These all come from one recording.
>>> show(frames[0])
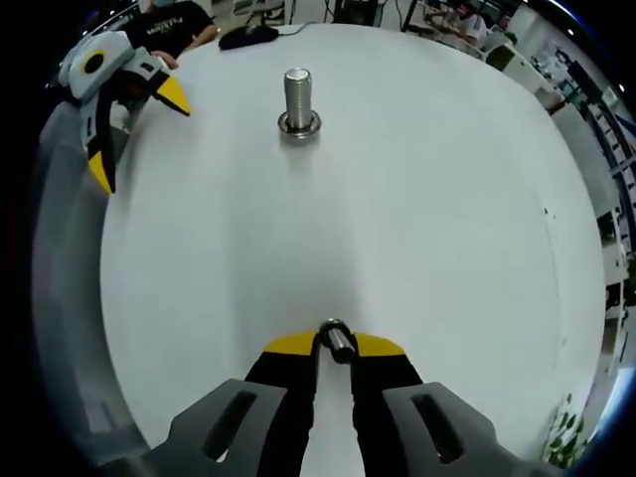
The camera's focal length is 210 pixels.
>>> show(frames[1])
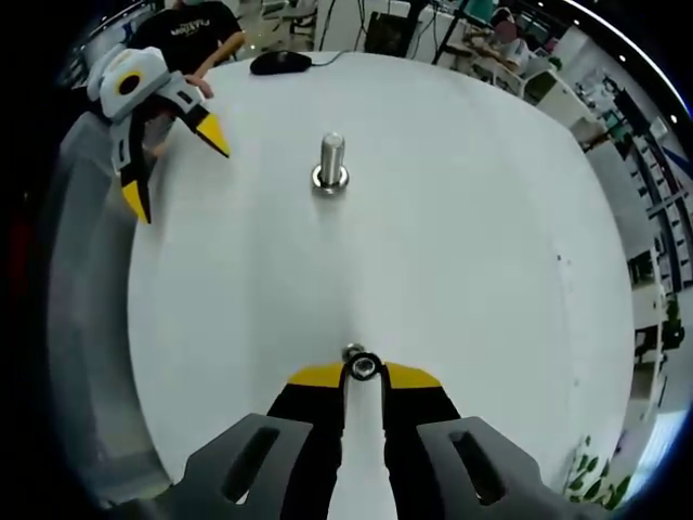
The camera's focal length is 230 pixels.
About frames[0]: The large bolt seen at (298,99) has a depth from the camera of 12cm.
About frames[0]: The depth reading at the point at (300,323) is 13cm.
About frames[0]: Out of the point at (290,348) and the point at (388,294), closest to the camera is the point at (290,348).
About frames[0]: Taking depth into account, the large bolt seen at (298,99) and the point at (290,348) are 15cm apart.
